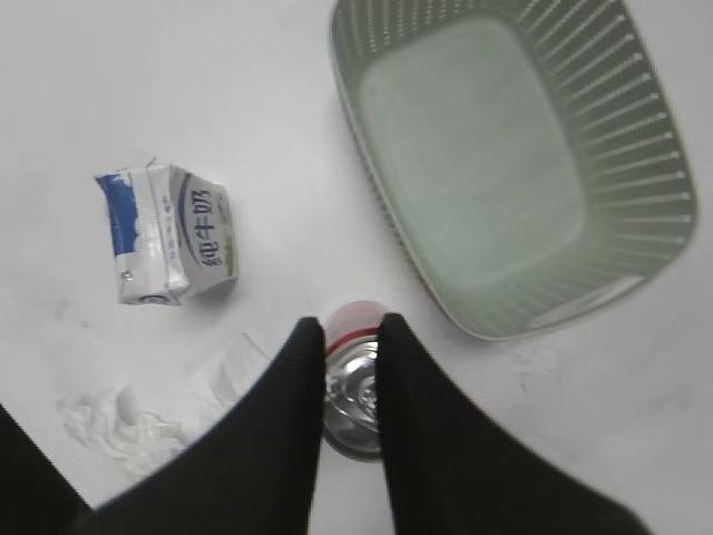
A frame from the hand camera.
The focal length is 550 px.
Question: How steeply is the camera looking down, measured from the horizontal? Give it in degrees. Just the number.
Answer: 87

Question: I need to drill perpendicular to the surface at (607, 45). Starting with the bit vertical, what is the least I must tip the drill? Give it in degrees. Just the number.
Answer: 80

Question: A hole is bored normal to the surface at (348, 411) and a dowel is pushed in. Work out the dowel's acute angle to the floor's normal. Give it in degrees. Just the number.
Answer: 3

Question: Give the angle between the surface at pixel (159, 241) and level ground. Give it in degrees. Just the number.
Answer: 24

